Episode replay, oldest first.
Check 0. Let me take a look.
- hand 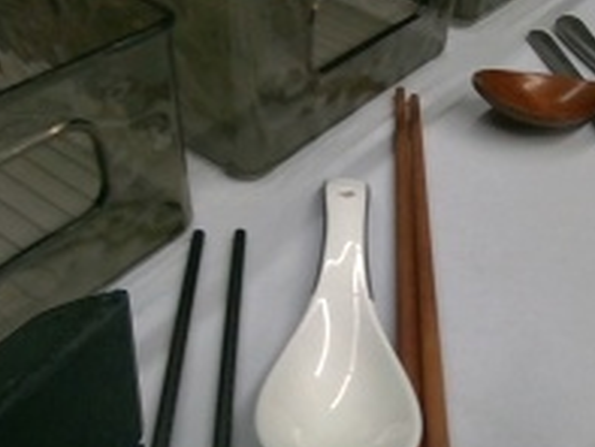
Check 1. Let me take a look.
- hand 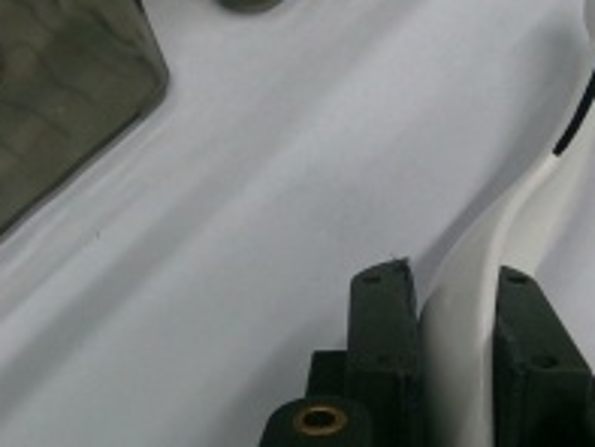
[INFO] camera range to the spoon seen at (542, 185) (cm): 11.7
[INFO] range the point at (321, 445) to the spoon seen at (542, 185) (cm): 7.3
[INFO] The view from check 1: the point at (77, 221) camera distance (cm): 15.3
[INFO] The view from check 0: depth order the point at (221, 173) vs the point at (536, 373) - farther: point at (221, 173)
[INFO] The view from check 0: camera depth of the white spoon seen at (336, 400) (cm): 17.5
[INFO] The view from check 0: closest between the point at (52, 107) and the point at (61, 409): point at (61, 409)
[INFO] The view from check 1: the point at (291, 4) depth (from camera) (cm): 17.9
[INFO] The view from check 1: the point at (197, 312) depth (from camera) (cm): 13.8
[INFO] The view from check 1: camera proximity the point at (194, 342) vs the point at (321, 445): point at (321, 445)
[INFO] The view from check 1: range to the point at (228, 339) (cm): 13.4
